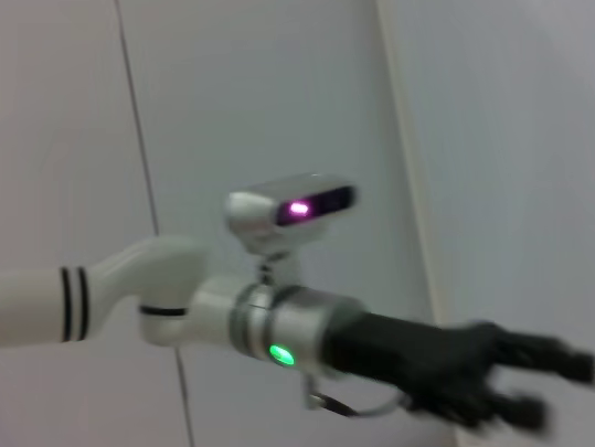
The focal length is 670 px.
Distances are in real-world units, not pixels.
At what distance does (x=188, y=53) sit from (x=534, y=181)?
438 mm

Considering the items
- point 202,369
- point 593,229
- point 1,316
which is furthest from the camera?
point 202,369

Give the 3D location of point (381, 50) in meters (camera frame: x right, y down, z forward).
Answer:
(0.115, -0.237, 0.920)

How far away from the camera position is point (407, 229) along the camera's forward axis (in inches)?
36.92

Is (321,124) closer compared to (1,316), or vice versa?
(1,316)

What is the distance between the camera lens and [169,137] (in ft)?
2.702

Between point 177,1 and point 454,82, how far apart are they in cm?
35.1

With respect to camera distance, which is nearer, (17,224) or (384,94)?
(17,224)

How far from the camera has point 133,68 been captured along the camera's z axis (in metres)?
0.810

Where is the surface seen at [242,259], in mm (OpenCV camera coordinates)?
(-71, 47, 854)

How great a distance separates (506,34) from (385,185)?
0.275 m

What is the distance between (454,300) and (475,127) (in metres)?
0.244

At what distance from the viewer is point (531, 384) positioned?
2.622 ft

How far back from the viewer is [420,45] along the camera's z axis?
0.849 metres

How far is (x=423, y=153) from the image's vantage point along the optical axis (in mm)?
889

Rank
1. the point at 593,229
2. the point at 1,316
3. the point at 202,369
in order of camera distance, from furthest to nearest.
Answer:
the point at 202,369, the point at 593,229, the point at 1,316

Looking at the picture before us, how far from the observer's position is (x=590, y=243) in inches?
26.67

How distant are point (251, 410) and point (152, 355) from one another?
14.7 cm

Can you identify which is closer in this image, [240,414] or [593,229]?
[593,229]

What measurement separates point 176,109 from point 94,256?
0.203 meters

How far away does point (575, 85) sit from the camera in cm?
65.8

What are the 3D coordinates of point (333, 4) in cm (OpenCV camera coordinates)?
(4.9, -29.3, 90.5)

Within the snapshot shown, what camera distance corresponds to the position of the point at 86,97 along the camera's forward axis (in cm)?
79.0
